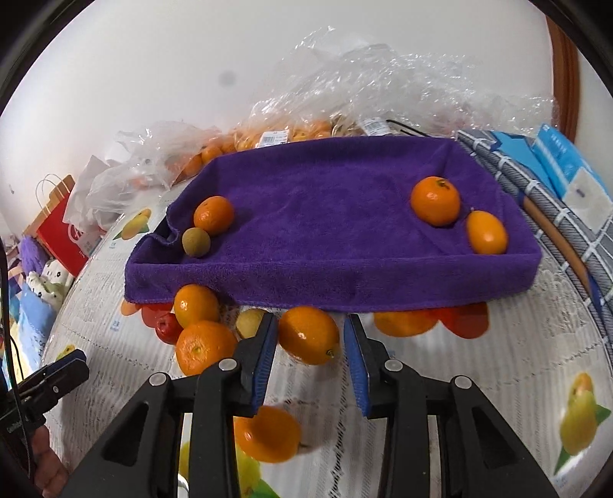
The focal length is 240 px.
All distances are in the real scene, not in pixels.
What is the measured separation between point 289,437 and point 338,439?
2.9 cm

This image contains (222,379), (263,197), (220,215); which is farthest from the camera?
(263,197)

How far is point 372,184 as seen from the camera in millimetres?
232

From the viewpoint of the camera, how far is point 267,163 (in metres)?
0.282

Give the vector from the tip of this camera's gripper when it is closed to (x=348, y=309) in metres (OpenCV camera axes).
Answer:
(0.022, -0.006, 0.015)

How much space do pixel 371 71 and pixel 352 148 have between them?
0.187 meters

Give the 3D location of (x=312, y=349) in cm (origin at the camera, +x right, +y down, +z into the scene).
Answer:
(0.0, 4.4, 11.2)

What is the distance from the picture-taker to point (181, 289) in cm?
14.7

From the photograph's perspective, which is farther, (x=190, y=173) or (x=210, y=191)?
(x=190, y=173)

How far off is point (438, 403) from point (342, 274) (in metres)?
0.082

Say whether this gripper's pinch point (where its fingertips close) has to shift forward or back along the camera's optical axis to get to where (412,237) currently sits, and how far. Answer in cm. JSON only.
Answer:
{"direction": "forward", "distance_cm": 4.4}

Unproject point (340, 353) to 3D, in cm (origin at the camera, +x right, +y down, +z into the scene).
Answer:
(1.7, 5.5, 13.1)

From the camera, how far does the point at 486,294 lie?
0.123m

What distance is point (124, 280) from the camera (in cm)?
21.0

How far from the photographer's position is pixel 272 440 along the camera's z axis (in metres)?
0.082

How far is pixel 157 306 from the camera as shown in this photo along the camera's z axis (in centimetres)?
17.6

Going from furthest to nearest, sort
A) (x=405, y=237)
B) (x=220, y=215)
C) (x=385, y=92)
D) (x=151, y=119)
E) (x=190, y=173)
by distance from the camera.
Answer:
(x=151, y=119)
(x=190, y=173)
(x=385, y=92)
(x=220, y=215)
(x=405, y=237)

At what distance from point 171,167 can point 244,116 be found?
178mm

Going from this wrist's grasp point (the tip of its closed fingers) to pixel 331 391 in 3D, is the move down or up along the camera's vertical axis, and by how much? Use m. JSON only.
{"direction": "down", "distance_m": 0.036}

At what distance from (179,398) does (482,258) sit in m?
0.162

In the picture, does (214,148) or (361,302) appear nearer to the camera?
(361,302)

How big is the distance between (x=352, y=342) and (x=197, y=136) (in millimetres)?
405

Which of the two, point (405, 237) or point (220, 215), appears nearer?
point (405, 237)

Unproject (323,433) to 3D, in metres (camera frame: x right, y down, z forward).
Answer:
(0.007, 0.091, 0.100)

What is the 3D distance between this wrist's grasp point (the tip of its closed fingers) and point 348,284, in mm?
30

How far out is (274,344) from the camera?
0.104m

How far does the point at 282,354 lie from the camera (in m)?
0.136
